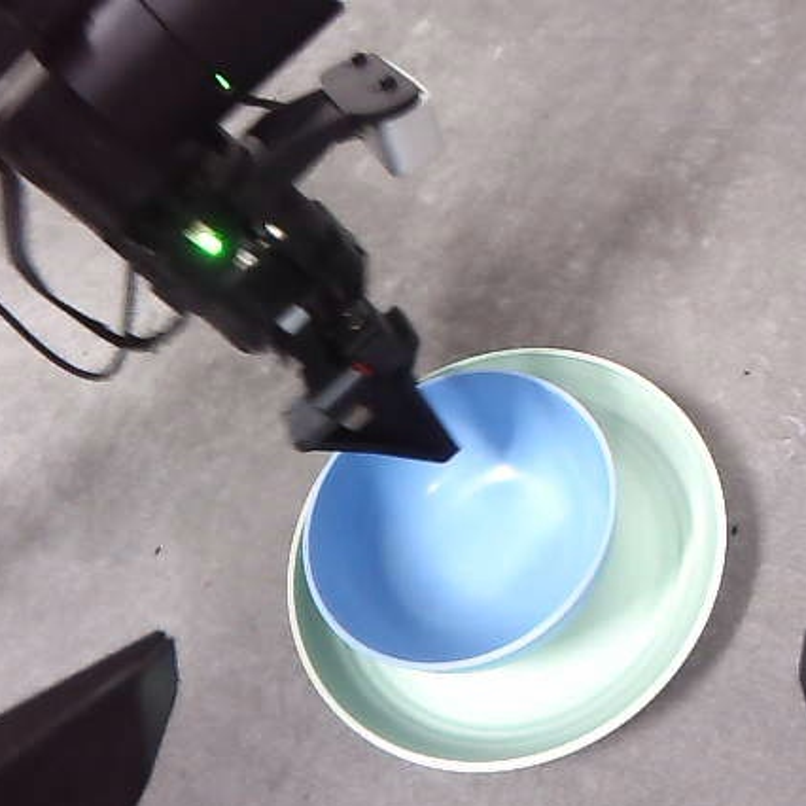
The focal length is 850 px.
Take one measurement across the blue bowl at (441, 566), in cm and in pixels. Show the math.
Physical size ≈ 13.9 cm
Edge pixels: (336, 629), (592, 420)
Size in the image = sqrt((592 - 336)^2 + (629 - 420)^2) = 330 px
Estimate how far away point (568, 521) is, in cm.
39.6
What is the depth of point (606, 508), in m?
0.358
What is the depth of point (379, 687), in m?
0.375
